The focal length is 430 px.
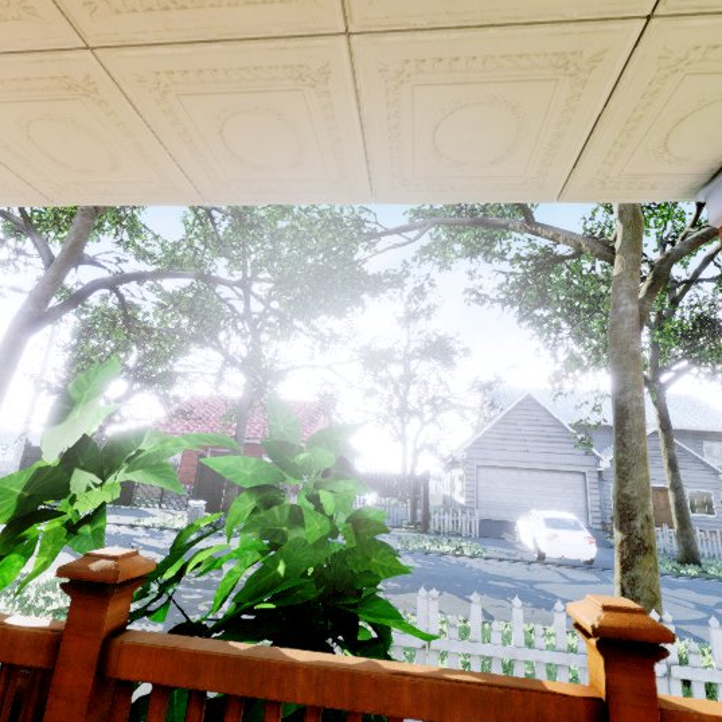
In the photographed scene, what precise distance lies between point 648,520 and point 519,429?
15.3 m

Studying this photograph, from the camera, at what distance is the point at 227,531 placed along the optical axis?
2978mm

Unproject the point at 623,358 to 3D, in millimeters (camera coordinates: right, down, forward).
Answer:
(4088, -53, 6640)

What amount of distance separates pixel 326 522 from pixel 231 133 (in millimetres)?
1866

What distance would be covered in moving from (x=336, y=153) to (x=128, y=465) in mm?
1812

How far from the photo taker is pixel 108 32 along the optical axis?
156cm

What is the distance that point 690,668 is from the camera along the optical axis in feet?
11.9

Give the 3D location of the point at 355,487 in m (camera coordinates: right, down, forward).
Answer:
(-0.04, 0.95, 3.29)

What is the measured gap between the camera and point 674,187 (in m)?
2.12

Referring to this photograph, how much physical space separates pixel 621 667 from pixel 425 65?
187 centimetres

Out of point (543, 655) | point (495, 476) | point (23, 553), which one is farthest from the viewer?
point (495, 476)

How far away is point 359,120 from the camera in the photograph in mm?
1872

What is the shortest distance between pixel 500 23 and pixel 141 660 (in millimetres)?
2058

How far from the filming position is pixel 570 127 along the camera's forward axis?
1810mm

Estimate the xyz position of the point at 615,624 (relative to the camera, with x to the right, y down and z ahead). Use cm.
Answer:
(47, 49, 81)

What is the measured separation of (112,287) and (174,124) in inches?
415

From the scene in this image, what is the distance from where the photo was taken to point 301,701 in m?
0.87

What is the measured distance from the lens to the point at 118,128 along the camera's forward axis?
2024 millimetres

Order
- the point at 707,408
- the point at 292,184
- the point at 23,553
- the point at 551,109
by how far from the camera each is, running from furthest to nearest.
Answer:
the point at 707,408
the point at 292,184
the point at 23,553
the point at 551,109

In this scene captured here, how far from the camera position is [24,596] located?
7.14 m

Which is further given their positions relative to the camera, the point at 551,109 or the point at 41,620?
the point at 551,109

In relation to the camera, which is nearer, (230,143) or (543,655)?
(230,143)

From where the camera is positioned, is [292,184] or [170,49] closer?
[170,49]
